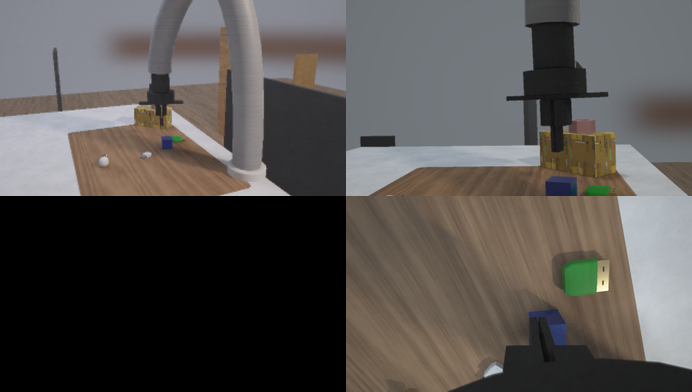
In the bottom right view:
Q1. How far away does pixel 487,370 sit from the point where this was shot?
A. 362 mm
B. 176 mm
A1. B.

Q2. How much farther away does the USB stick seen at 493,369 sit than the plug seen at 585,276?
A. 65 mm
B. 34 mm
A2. B.

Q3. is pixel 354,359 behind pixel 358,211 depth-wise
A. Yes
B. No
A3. A.

